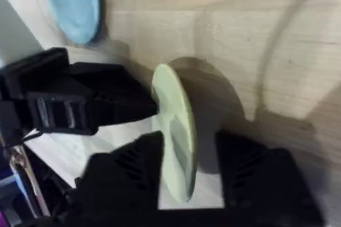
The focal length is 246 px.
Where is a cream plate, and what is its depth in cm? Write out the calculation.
Position in the image: (176, 149)
Edge pixels: (164, 64), (185, 201)
Size in the image = √((185 - 164)² + (201 - 64)²) = 139 px
Real size ≈ 10.5 cm
Depth = focal length · real size / size in the image = 246 · 10.5 / 139 = 18.6 cm
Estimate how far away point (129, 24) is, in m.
0.233
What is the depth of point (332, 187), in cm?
15.7
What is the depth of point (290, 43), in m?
0.143
